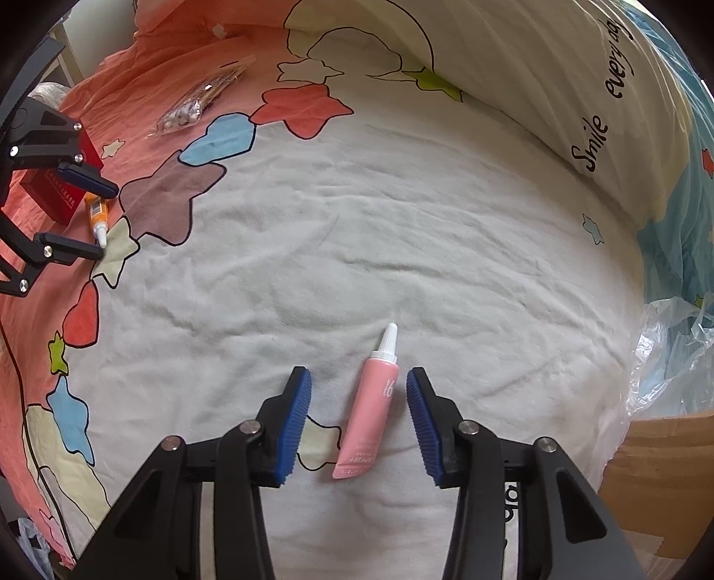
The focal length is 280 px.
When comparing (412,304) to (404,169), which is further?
(404,169)

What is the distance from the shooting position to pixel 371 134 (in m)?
0.169

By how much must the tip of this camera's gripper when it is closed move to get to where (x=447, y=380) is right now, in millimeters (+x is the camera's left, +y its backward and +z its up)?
(-45, -1, -2)

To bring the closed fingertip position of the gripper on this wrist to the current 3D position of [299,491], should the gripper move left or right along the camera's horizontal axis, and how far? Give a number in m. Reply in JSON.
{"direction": "left", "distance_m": 0.029}

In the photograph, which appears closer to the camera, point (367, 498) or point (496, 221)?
point (367, 498)

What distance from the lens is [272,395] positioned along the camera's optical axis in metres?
0.119

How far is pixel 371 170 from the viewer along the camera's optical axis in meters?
0.159

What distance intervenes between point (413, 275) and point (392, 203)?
47mm

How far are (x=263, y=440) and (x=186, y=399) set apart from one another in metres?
0.073

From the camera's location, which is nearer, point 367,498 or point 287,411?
point 287,411

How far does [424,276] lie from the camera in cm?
14.3

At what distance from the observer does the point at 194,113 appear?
147 mm

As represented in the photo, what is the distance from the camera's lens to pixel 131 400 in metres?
0.106

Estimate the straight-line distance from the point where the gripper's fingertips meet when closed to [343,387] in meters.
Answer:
0.010

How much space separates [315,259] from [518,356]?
0.127 metres

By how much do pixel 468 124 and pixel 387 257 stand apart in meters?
0.163

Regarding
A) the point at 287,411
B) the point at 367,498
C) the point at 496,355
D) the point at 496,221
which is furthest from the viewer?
the point at 496,221

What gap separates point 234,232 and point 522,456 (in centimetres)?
16.4

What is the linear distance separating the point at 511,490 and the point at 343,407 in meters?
0.117

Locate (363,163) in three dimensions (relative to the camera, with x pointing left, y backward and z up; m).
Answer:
(-0.004, -0.160, 0.092)

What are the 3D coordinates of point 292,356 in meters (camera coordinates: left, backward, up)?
(0.031, -0.125, -0.024)

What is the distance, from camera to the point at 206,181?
0.145 meters

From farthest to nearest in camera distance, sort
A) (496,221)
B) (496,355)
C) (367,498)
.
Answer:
1. (496,221)
2. (496,355)
3. (367,498)

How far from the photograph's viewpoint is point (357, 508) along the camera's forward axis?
0.355 ft

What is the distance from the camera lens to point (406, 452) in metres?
0.119

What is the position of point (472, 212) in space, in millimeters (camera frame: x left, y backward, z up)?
(-75, -159, 60)

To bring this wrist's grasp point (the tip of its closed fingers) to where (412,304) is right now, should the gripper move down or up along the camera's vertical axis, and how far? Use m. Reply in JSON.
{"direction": "up", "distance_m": 0.037}
